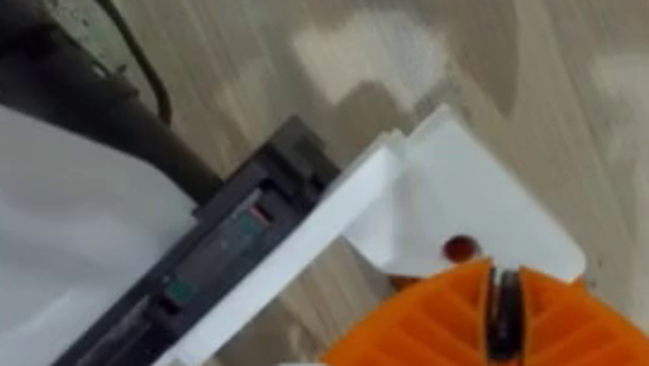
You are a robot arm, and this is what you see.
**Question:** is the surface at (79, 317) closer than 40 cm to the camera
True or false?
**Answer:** true

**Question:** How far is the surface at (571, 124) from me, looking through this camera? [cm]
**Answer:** 37.2

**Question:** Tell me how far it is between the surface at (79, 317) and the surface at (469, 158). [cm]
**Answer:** 9.7

